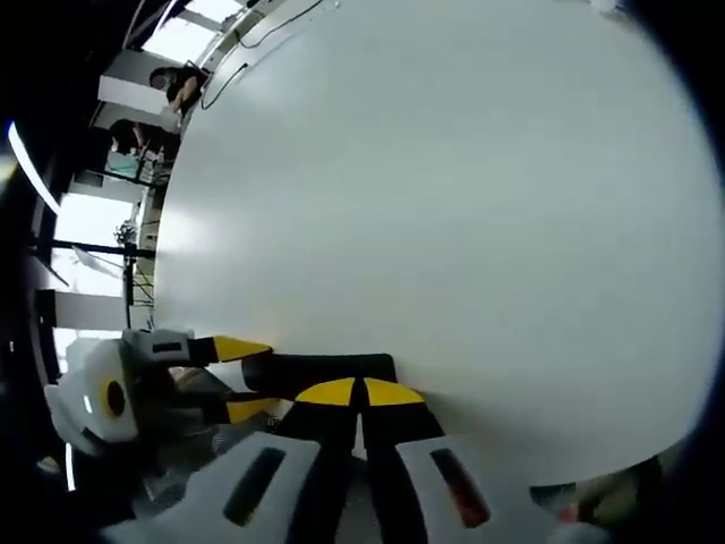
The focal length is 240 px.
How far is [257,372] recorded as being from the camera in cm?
17.6

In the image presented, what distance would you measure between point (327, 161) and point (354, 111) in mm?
48

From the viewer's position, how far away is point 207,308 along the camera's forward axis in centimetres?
27.0

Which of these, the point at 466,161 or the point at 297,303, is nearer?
the point at 466,161

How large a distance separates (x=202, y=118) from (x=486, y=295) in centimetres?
76.4

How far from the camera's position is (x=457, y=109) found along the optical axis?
118 mm

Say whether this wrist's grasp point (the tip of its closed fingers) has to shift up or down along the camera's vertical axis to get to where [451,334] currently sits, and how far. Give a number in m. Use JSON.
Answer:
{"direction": "up", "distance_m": 0.023}

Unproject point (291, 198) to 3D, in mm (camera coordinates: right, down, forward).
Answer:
(-58, -61, 186)

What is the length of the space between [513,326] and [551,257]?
0.131 feet

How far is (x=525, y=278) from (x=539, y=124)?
94 millimetres

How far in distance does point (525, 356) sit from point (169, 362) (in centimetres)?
23.4

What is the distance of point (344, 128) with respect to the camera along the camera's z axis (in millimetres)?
162

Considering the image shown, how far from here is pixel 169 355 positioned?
12.9 cm

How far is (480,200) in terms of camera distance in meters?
0.112

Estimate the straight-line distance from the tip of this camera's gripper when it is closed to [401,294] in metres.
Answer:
0.045

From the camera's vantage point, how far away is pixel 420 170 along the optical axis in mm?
130

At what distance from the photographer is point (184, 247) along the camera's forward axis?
35.8 cm

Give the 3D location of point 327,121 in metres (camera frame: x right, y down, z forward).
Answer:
(-0.028, -0.128, 0.173)

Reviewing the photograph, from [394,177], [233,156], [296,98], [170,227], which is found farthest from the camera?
[170,227]

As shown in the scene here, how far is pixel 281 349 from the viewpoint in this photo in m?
0.182

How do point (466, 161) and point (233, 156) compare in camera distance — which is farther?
point (233, 156)

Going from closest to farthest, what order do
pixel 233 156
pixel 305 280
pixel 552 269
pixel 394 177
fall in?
1. pixel 552 269
2. pixel 394 177
3. pixel 305 280
4. pixel 233 156

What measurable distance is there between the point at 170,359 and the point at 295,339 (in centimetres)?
10.5

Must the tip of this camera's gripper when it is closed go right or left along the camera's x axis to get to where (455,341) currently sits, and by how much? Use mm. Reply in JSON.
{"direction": "right", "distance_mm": 38}

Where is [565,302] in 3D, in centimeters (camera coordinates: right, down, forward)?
(10.2, 1.5, 8.6)

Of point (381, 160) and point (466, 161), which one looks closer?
point (466, 161)

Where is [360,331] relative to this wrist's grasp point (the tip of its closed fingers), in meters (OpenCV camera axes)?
(-0.012, -0.019, 0.016)
